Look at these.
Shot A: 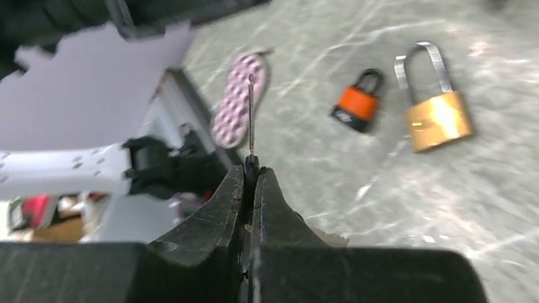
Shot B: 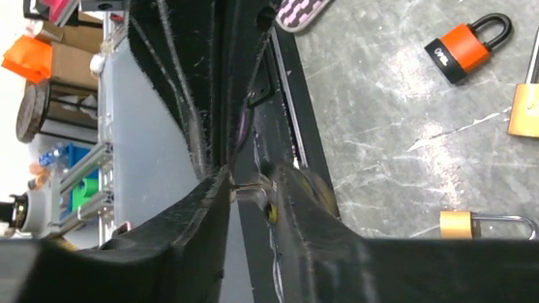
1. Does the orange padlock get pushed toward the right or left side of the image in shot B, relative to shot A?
right
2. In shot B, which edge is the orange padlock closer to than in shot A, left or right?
right
